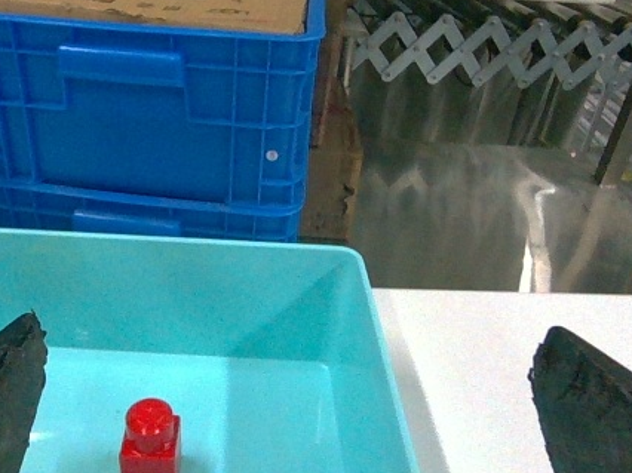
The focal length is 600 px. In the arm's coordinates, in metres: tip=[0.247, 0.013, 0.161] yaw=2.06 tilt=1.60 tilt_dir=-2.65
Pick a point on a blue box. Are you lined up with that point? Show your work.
Blue box: at (122, 279)
Where the gripper would land if lowered vertically: below the picture
Error right in the picture ≈ -0.087 m
Error up in the picture ≈ 0.258 m
Picture right, in the arm's axes = (cos(yaw), sin(yaw)) = (cos(2.06), sin(2.06)) = (-0.470, 0.883)
Picture up, in the arm's axes = (-sin(yaw), cos(yaw)) = (-0.883, -0.470)
Move = error right × picture right + error up × picture up = -0.087 × (-0.470, 0.883) + 0.258 × (-0.883, -0.470) = (-0.187, -0.198) m
Target = tip + move = (0.247, 0.013) + (-0.187, -0.198) = (0.060, -0.185) m
Distance to move = √((-0.187)² + (-0.198)²) = 0.272 m
Lined up (within 0.02 m)? 0.272 ≥ 0.02, so no
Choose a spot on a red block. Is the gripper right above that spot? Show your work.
Red block: at (150, 448)
Where the gripper would land if lowered vertically: below the picture
Error right in the picture ≈ -0.052 m
Error up in the picture ≈ 0.141 m
Picture right, in the arm's axes = (cos(yaw), sin(yaw)) = (cos(2.06), sin(2.06)) = (-0.470, 0.883)
Picture up, in the arm's axes = (-sin(yaw), cos(yaw)) = (-0.883, -0.470)
Move = error right × picture right + error up × picture up = -0.052 × (-0.470, 0.883) + 0.141 × (-0.883, -0.470) = (-0.100, -0.112) m
Target = tip + move = (0.247, 0.013) + (-0.100, -0.112) = (0.147, -0.099) m
Distance to move = √((-0.100)² + (-0.112)²) = 0.150 m
Lined up (within 0.02 m)? 0.150 ≥ 0.02, so no
